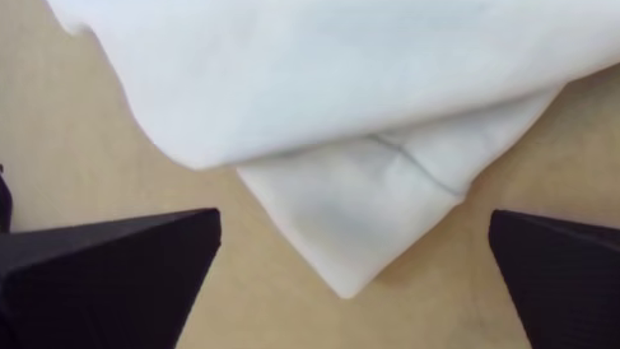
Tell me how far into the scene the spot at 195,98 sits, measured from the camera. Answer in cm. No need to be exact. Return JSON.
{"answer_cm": 12}

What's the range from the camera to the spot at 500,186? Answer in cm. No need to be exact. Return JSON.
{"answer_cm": 13}

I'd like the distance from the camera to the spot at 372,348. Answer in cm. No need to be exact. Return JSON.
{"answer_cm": 17}

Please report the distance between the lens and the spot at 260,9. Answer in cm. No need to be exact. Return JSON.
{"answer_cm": 11}

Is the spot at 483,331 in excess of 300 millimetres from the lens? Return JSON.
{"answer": false}

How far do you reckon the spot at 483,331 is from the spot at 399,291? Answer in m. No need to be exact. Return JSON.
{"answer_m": 0.04}

